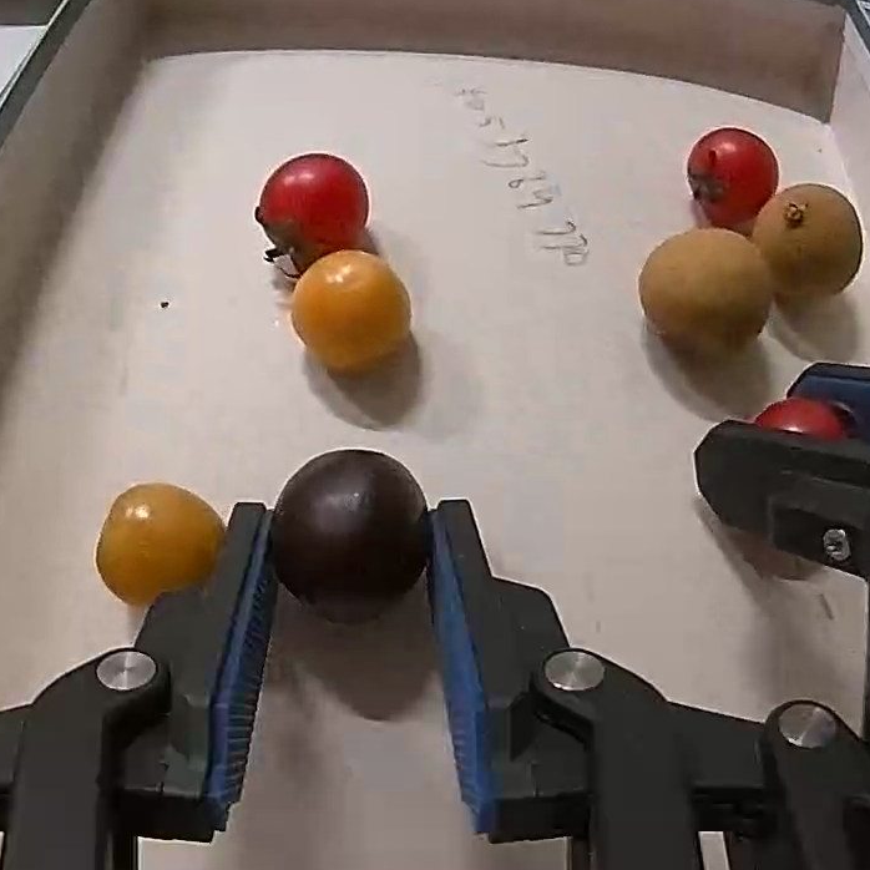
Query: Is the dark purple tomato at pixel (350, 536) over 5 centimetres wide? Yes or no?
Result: No.
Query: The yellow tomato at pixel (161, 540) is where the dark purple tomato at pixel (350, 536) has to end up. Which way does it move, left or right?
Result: Left.
